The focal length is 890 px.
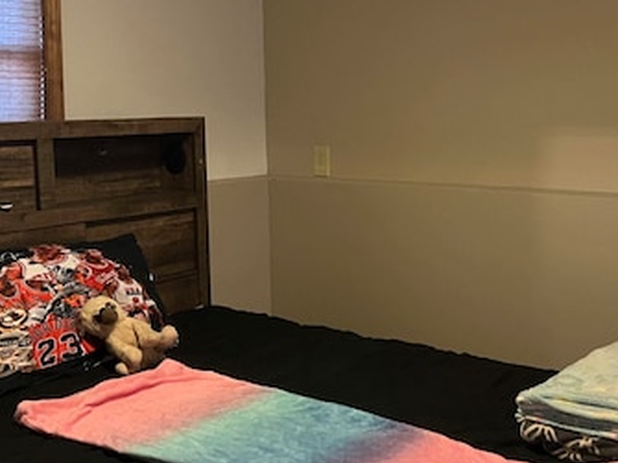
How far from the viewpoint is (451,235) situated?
312 centimetres

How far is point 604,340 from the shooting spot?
2791 mm

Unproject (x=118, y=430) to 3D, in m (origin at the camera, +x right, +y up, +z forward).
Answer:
(-0.41, -0.43, 2.01)

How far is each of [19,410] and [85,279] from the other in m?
0.51

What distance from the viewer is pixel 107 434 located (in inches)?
78.7

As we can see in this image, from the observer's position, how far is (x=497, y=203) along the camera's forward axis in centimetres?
298

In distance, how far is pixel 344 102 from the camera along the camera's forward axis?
346 cm

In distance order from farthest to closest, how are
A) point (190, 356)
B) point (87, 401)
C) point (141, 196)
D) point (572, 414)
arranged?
point (141, 196) → point (190, 356) → point (87, 401) → point (572, 414)

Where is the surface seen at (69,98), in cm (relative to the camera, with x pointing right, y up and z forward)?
(-79, 44, 302)

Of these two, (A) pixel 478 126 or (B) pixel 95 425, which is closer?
(B) pixel 95 425

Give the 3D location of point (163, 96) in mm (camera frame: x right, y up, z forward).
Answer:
(-535, 498, 3322)

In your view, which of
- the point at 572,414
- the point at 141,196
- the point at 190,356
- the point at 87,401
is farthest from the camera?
the point at 141,196

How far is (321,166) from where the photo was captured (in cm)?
357

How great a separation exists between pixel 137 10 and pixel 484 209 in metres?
1.42

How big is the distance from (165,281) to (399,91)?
1.09m

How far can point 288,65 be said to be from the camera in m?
3.61

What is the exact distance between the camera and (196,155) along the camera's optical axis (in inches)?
126

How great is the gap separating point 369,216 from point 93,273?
1.15m

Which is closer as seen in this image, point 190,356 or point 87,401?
point 87,401

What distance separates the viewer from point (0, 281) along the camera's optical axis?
7.84ft

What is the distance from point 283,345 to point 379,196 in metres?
0.88

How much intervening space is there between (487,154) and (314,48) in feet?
2.88

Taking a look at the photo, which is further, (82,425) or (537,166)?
(537,166)
